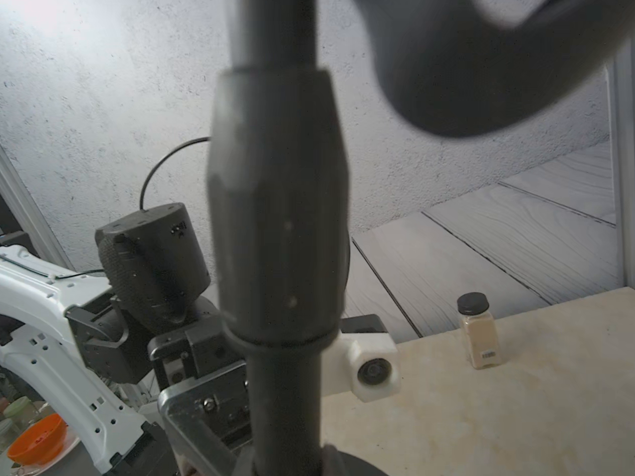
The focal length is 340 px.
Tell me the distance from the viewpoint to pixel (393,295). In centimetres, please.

66 cm

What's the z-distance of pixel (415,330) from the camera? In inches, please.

26 in

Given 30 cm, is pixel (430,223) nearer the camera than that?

no

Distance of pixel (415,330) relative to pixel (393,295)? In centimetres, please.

8 cm

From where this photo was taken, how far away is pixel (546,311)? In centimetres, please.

61 cm

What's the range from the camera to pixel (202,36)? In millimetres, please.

555 mm

